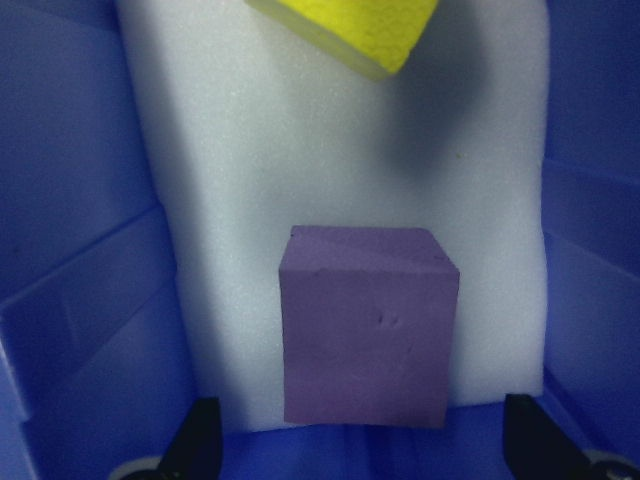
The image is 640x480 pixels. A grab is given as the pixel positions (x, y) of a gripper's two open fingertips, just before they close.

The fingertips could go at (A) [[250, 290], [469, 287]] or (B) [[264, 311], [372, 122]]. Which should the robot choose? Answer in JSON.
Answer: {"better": "A", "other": "slips"}

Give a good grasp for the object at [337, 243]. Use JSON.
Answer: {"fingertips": [[259, 311], [458, 316]]}

